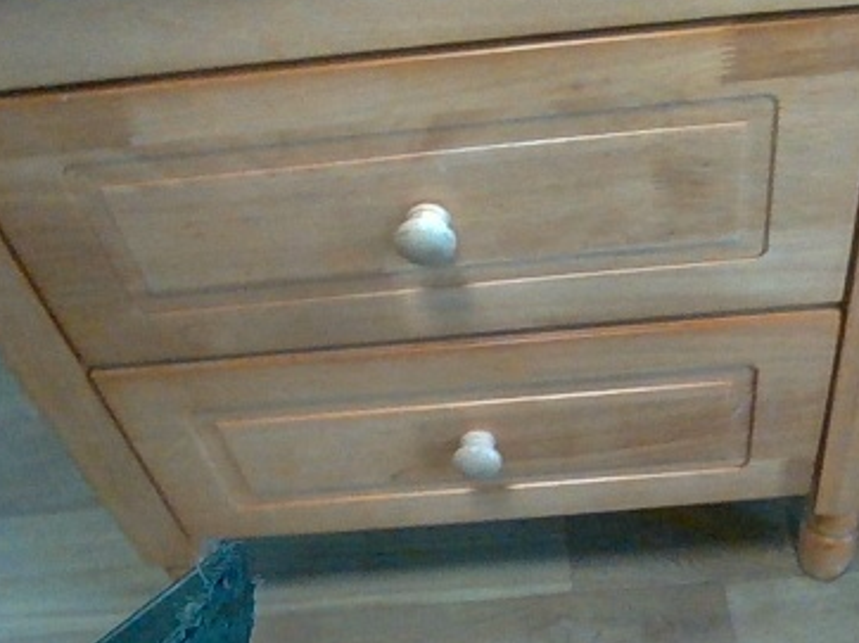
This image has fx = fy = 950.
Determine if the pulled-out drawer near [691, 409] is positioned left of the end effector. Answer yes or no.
no

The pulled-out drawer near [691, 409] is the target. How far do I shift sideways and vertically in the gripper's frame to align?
0.068 m right, 0.201 m down

